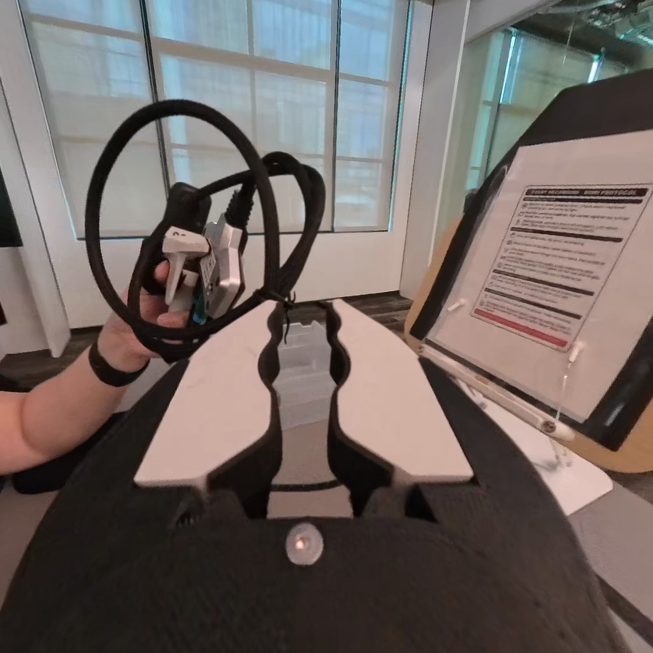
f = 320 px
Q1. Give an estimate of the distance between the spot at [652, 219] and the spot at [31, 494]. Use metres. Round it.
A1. 0.76 m

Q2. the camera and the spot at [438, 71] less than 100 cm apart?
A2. no

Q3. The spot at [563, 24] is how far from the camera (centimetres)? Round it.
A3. 351 cm

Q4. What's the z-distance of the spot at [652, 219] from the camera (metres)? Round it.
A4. 0.32 m

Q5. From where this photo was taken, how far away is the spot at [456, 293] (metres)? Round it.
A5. 0.49 m

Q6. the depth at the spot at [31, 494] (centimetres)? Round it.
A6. 39 cm

